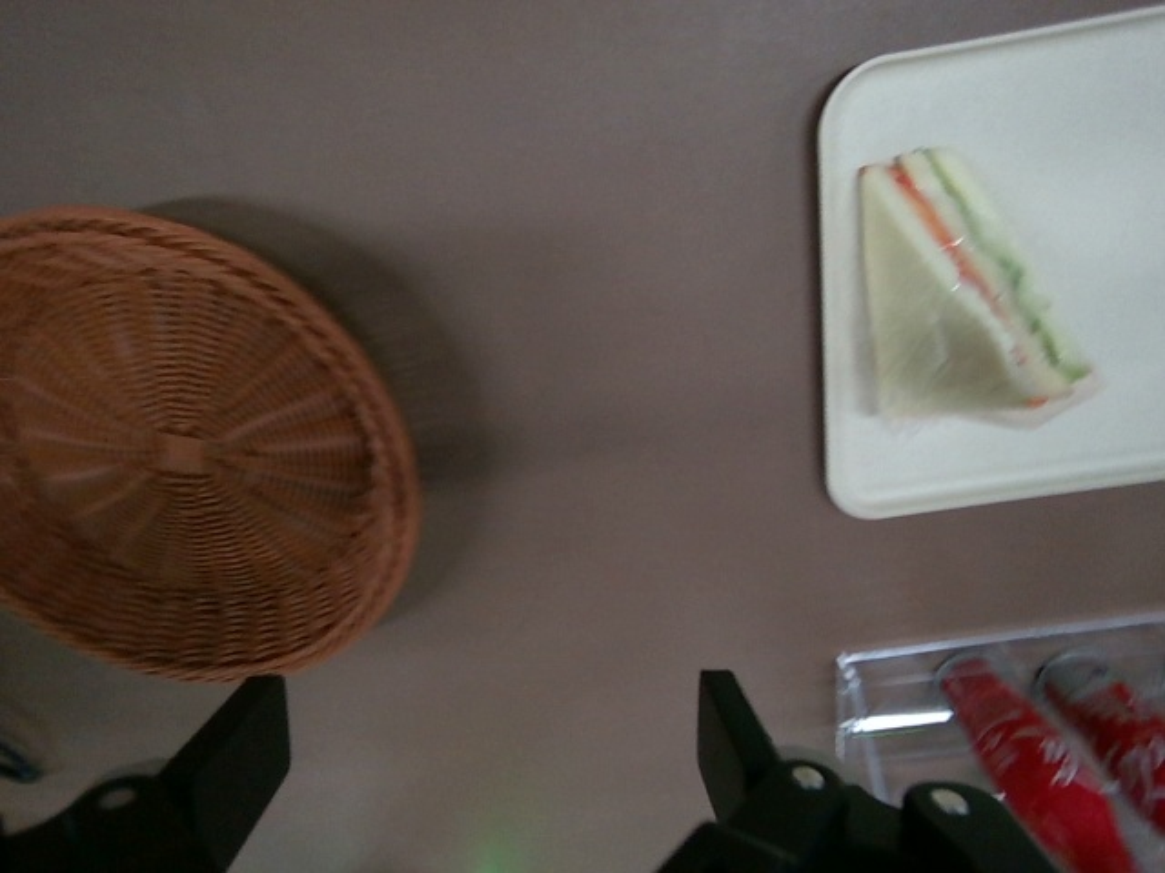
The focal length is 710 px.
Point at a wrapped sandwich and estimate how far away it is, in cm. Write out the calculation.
Location: (963, 301)
Edges: (963, 166), (984, 417)
Size in the image = √((984 − 963)² + (417 − 166)²) = 252 px
True size ≈ 14.0 cm
Depth = focal length × true size ÷ size in the image = 710 × 14.0 ÷ 252 = 39.4 cm
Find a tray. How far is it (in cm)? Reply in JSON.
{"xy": [1093, 110], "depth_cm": 36.3}
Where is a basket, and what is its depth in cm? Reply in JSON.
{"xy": [184, 446], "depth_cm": 42.5}
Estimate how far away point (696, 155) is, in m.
0.37
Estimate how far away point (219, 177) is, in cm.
37.5
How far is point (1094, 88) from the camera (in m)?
0.36
